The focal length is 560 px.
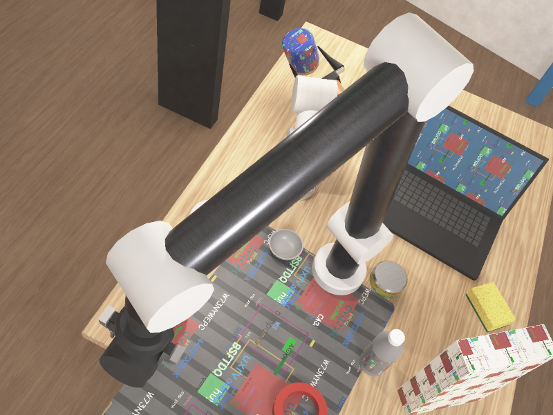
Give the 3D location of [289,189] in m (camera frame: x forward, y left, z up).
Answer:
(0.692, -0.017, 0.023)

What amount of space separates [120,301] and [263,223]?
0.629 metres

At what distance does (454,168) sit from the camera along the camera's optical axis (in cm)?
148.9

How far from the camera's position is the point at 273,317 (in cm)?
124.6

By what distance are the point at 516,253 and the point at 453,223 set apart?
182mm

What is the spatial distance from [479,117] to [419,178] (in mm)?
365

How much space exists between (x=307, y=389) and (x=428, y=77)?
716mm

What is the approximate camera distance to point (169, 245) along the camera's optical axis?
0.685 m

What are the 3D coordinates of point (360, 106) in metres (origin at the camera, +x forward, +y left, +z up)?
(0.694, -0.104, 0.125)

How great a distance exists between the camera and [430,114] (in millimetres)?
742

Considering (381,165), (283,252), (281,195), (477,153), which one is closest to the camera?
(281,195)

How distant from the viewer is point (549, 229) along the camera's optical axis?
2496 mm

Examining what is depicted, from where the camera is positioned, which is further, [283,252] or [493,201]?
[493,201]

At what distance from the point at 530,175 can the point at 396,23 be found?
87.5cm

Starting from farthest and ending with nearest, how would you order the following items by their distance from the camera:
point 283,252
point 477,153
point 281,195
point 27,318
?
point 27,318, point 477,153, point 283,252, point 281,195

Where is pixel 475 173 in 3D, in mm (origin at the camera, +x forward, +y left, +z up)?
(1472, -525, 89)

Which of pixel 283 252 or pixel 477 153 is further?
pixel 477 153

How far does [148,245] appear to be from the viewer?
682mm

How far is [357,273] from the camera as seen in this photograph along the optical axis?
1302 mm

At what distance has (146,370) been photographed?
2.779ft

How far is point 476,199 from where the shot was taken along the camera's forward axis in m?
1.498

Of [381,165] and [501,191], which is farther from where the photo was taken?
[501,191]

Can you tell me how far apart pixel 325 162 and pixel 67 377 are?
1480 millimetres
